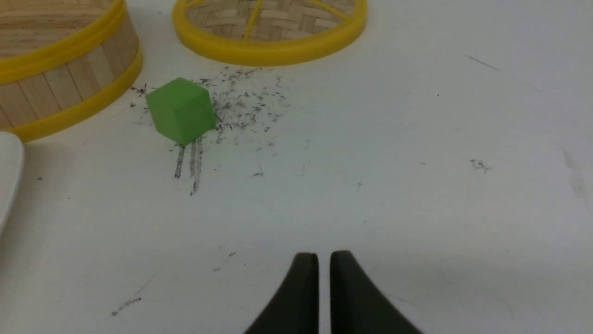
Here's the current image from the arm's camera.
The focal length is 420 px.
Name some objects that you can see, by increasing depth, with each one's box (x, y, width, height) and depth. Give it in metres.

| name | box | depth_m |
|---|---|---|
| white plate | [0, 132, 25, 101] | 0.287 |
| green cube | [146, 77, 70, 69] | 0.306 |
| yellow bamboo basket | [0, 0, 142, 141] | 0.318 |

